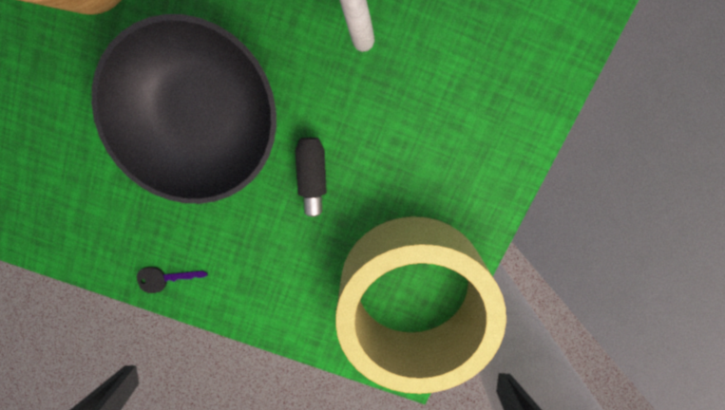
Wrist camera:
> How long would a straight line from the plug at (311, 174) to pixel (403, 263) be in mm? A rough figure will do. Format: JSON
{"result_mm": 75}
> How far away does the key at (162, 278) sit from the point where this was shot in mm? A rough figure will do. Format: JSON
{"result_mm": 292}
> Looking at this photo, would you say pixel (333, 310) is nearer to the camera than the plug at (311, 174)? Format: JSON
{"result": false}
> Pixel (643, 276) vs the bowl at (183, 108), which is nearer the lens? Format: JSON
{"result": "bowl at (183, 108)"}
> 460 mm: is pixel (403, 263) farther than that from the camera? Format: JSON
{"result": false}
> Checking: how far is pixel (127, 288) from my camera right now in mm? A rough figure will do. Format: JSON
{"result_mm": 298}
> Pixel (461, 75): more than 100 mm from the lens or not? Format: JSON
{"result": true}
